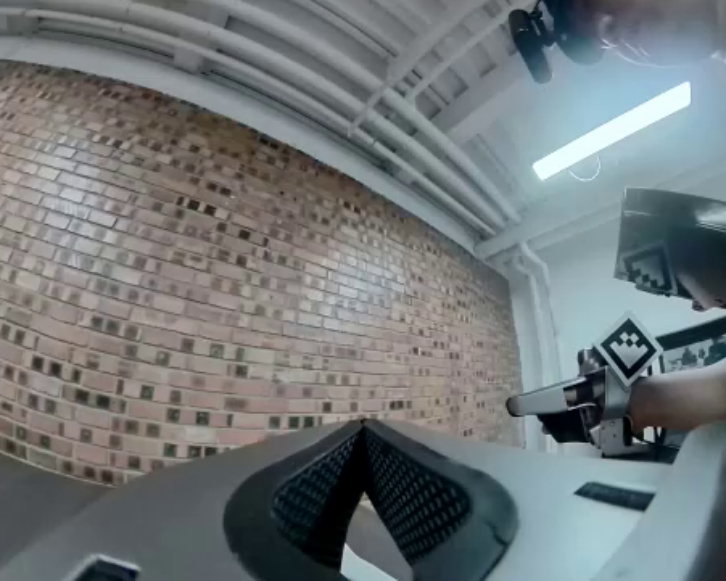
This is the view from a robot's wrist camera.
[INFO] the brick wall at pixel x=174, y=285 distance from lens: 0.750 metres
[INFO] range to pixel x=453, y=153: 1.418 metres
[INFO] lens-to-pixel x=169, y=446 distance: 0.593 metres
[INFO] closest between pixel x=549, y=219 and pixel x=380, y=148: Pixel x=380, y=148
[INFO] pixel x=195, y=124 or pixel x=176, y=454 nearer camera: Pixel x=176, y=454
